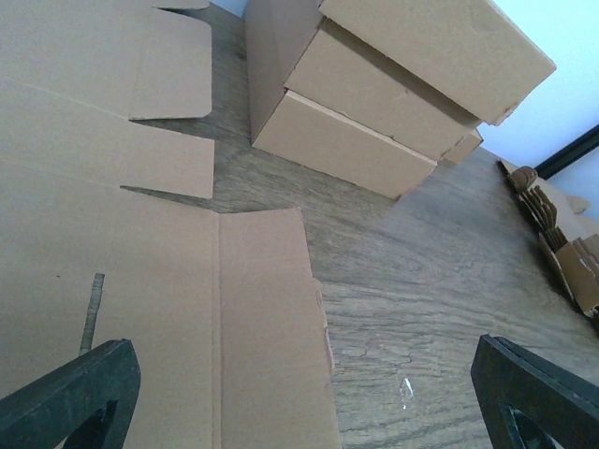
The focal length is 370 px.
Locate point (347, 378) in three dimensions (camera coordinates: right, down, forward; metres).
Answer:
(0.029, 0.100, 0.243)

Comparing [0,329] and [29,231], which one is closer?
[0,329]

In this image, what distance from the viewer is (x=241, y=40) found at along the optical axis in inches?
16.84

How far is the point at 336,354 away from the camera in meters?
0.249

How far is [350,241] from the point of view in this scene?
1.070ft

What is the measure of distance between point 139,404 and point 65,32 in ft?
0.898

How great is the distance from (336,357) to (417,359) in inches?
3.19

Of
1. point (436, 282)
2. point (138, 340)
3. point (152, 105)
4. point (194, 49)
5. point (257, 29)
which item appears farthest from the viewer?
point (257, 29)

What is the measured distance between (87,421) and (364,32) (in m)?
0.253

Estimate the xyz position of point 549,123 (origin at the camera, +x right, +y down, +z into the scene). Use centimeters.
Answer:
(50.0, -21.1, 73.5)

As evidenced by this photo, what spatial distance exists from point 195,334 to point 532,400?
0.169 metres

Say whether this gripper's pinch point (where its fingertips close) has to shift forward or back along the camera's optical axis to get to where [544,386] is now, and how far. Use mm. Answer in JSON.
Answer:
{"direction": "back", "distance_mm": 27}

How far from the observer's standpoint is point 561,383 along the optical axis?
6.6cm

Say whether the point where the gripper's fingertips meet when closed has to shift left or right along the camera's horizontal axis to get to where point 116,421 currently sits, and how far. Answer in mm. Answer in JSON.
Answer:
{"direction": "left", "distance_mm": 44}

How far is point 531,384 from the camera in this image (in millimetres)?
71

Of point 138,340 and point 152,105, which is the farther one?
point 152,105

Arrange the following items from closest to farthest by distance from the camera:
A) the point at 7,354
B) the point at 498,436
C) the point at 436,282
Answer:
the point at 498,436
the point at 7,354
the point at 436,282

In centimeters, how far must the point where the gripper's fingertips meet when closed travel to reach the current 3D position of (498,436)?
4.8

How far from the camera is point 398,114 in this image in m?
0.314

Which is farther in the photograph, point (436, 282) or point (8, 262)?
point (436, 282)

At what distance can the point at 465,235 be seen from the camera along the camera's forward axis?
1.505 feet

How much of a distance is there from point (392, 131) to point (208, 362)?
0.245 m

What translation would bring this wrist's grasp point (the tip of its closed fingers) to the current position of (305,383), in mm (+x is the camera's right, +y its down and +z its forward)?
(1, 48, 97)

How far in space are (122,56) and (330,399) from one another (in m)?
0.297

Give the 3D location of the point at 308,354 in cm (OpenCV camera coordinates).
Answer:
(0.3, 7.0, 20.2)

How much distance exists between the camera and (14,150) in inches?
8.04

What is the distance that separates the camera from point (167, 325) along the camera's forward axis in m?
0.197
